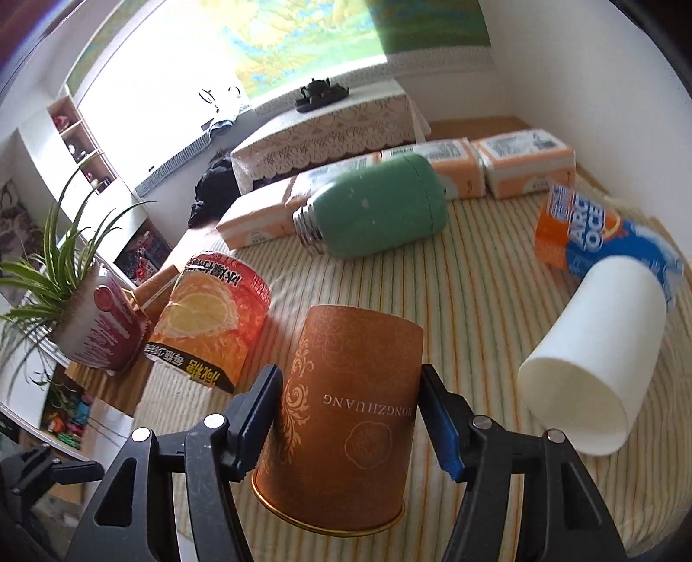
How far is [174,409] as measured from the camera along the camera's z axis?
205 mm

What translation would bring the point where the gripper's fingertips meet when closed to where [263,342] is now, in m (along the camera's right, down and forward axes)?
(-0.074, 0.001, 0.093)

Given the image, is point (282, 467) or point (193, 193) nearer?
point (282, 467)

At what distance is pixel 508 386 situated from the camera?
13.7 centimetres

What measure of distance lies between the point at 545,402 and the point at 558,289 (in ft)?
0.335

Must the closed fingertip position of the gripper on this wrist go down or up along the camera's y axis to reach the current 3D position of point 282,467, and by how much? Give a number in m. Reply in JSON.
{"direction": "down", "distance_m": 0.022}

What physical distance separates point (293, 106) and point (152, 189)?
142.4 cm

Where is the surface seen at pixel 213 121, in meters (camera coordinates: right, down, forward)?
(-0.878, -1.164, 1.294)

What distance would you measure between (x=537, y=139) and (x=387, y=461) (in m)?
0.329

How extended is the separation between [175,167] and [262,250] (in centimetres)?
193.0

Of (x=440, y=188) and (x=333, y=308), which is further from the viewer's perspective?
(x=440, y=188)

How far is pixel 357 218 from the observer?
0.196 metres

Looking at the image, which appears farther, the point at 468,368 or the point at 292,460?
the point at 468,368

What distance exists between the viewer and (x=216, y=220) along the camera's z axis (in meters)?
1.255

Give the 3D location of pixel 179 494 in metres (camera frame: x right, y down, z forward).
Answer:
(-0.144, 0.167, 0.147)

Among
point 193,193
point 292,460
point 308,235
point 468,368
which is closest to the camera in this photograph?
point 292,460

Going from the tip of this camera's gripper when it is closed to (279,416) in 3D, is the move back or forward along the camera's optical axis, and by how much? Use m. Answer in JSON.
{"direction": "back", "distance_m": 0.037}

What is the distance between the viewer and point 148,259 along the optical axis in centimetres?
191.3

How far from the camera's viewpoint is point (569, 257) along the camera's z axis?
0.443ft

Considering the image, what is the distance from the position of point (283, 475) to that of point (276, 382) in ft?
0.128

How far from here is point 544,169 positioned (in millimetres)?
194

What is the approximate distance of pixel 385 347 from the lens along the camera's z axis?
3.55 inches

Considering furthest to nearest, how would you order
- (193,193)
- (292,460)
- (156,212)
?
(156,212) → (193,193) → (292,460)

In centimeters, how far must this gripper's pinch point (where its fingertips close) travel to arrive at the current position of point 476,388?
8.2

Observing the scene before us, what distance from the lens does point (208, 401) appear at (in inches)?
7.90

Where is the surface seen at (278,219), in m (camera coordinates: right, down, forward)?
(-0.080, -0.093, 0.296)

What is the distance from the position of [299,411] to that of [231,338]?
0.365 feet
